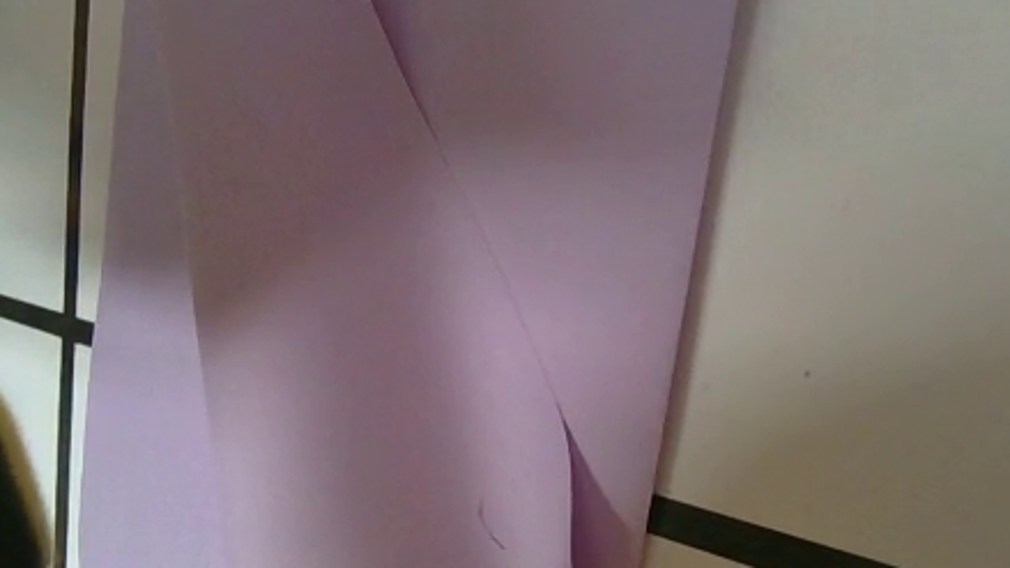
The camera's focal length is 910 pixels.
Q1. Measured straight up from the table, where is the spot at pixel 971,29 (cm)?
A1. About 0.0 cm

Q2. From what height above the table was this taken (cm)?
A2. About 7.8 cm

